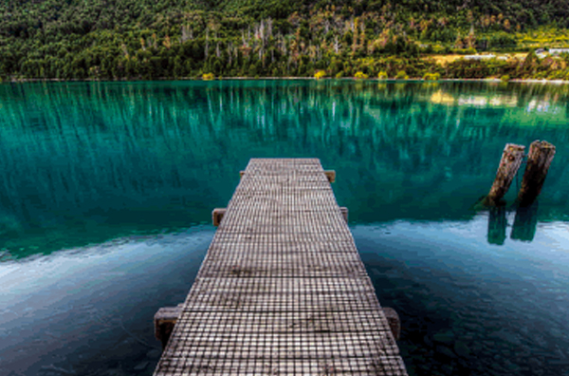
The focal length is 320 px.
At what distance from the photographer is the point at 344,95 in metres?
62.8

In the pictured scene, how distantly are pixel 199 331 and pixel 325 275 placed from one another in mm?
2304

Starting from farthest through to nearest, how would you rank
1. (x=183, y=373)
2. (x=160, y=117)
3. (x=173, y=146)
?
(x=160, y=117)
(x=173, y=146)
(x=183, y=373)

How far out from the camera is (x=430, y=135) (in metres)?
30.0

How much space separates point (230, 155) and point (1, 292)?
1646 cm

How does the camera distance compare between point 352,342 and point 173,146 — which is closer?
point 352,342

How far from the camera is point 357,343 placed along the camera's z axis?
163 inches

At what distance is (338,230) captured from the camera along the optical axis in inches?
286

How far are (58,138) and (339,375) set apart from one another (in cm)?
3399

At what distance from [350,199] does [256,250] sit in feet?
33.3

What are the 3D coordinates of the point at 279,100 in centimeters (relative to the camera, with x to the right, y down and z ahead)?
(-91, -1530, 5581)

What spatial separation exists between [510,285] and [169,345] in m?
9.42

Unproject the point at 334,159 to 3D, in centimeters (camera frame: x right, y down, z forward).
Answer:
(359, -208, 2305)

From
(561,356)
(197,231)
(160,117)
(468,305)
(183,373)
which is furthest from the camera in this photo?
(160,117)

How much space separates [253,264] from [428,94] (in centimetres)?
6663

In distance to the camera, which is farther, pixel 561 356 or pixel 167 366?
pixel 561 356

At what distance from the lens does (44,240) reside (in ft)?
39.3

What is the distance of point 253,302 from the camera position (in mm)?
4957

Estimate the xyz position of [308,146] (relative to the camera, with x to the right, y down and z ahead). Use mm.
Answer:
(1971, -3363, 26078)

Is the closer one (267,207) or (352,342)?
(352,342)

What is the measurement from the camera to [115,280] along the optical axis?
927 cm

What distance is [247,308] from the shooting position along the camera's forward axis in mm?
4836

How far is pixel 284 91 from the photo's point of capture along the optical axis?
7306cm
